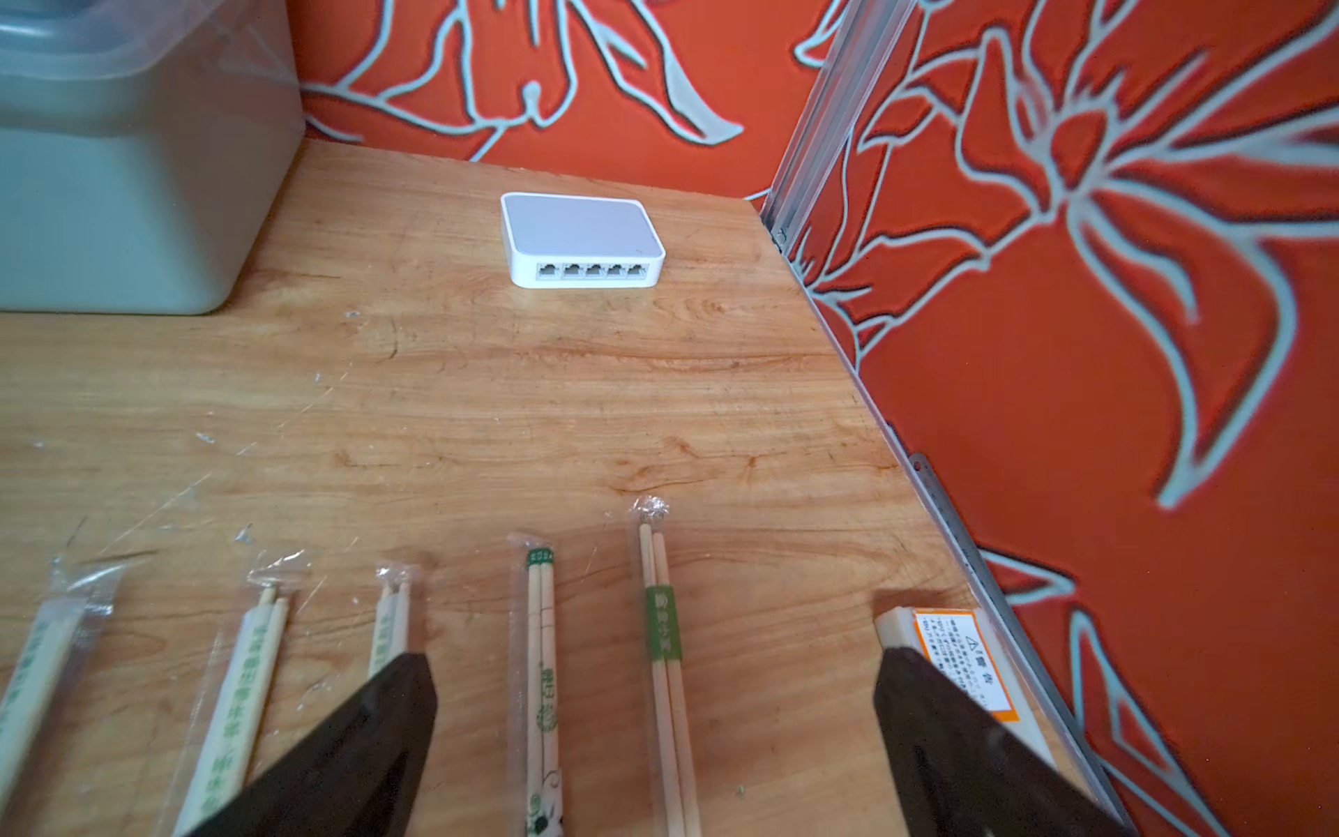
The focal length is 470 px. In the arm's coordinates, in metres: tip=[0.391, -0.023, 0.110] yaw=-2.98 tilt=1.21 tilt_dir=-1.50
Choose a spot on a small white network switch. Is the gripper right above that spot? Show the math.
Small white network switch: at (579, 242)
Going straight down, the gripper lands at: (592, 754)
Gap right in the image ≈ -0.039 m
Gap up in the image ≈ 0.257 m
Image right, in the arm's axes = (cos(yaw), sin(yaw)) = (cos(-2.98), sin(-2.98)) = (-0.987, -0.161)
Image up, in the arm's axes = (-sin(yaw), cos(yaw)) = (0.161, -0.987)
Move = gap right · image right + gap up · image up = -0.039 · (-0.987, -0.161) + 0.257 · (0.161, -0.987) = (0.080, -0.247) m
Target = tip + move = (0.391, -0.023) + (0.080, -0.247) = (0.471, -0.270) m
Length of the move = √(0.080² + (-0.247)²) = 0.260 m
Lined up (within 0.02 m)? 0.260 ≥ 0.02, so no
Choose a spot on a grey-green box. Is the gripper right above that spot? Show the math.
Grey-green box: at (150, 102)
Going straight down, the gripper lands at: (592, 754)
Gap right in the image ≈ -0.188 m
Gap up in the image ≈ 0.157 m
Image right, in the arm's axes = (cos(yaw), sin(yaw)) = (cos(-2.98), sin(-2.98)) = (-0.987, -0.161)
Image up, in the arm's axes = (-sin(yaw), cos(yaw)) = (0.161, -0.987)
Move = gap right · image right + gap up · image up = -0.188 · (-0.987, -0.161) + 0.157 · (0.161, -0.987) = (0.211, -0.125) m
Target = tip + move = (0.391, -0.023) + (0.211, -0.125) = (0.602, -0.148) m
Length of the move = √(0.211² + (-0.125)²) = 0.245 m
Lined up (within 0.02 m)? 0.245 ≥ 0.02, so no
